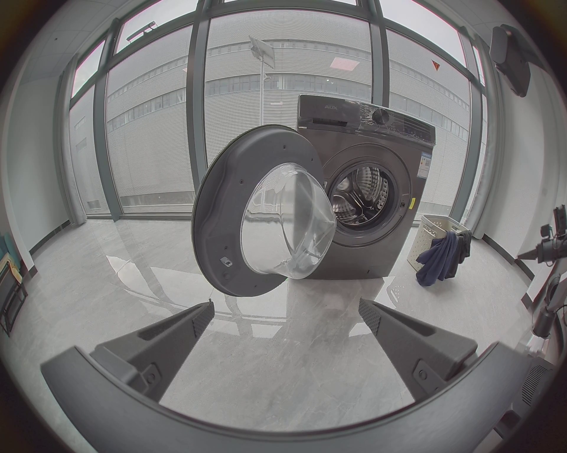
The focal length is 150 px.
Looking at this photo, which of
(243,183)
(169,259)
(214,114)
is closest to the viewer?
(243,183)

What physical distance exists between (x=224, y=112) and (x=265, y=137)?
1.177m

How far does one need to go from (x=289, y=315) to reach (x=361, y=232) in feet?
1.629

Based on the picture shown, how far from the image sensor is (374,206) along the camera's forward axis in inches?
26.24

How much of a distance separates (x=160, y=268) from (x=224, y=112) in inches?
49.94

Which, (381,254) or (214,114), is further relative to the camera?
(214,114)

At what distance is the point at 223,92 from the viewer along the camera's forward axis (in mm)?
949

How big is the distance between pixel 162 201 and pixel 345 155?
1.772m

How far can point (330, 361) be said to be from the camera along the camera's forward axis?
0.441 meters

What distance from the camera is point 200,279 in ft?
2.576

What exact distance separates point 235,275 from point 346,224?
56.1cm

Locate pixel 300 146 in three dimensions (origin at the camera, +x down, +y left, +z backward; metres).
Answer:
(-0.193, -0.041, -0.343)

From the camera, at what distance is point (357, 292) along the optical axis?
732 mm

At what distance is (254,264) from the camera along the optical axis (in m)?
0.328

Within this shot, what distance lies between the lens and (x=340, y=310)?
2.109 feet

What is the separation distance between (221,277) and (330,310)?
0.577 m

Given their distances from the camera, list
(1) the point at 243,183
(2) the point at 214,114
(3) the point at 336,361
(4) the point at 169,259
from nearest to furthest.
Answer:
(1) the point at 243,183 → (3) the point at 336,361 → (4) the point at 169,259 → (2) the point at 214,114

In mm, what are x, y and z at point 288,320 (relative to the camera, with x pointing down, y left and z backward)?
(410, -26, -606)

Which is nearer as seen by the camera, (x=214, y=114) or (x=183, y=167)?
(x=214, y=114)

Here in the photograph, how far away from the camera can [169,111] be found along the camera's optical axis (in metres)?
0.959

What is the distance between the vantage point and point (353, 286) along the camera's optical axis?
2.527ft

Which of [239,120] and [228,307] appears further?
[239,120]

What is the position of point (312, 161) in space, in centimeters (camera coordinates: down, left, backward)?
(-18.2, -8.3, -40.8)
